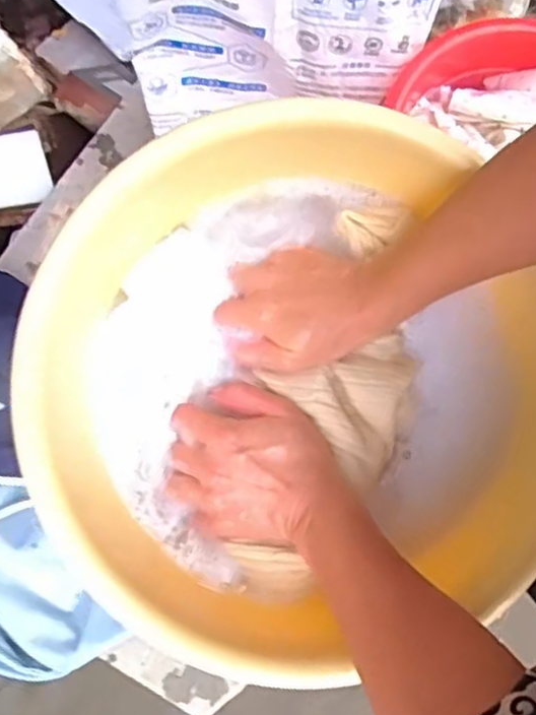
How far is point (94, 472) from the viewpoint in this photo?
0.511 m

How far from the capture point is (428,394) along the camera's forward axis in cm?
53.3

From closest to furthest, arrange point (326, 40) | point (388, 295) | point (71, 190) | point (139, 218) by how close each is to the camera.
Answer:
point (388, 295), point (139, 218), point (326, 40), point (71, 190)

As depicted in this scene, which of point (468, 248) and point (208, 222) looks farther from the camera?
point (208, 222)

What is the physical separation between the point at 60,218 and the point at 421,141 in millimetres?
697

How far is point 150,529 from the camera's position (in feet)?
1.710

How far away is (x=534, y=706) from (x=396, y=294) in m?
0.263

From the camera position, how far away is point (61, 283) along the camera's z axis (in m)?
0.498

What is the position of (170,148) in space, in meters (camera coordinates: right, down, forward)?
(-0.064, -0.143, 0.485)

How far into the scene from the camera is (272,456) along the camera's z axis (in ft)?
1.607

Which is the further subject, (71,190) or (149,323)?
(71,190)

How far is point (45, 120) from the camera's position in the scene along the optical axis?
113.0 centimetres

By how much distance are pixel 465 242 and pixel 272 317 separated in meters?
0.156

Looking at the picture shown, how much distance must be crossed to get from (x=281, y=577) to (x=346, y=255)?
25.0cm

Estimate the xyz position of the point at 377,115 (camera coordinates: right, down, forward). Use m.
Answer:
(0.077, -0.167, 0.471)

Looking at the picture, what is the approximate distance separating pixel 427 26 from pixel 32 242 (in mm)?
608

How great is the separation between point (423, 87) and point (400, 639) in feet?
2.347

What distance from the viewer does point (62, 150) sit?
113.0 cm

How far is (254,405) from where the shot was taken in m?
0.513

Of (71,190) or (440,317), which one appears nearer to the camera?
(440,317)

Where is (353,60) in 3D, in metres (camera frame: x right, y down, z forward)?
(0.102, -0.344, 0.794)

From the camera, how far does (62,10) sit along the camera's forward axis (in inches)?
57.96

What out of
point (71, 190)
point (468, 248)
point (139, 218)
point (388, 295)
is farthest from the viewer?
point (71, 190)
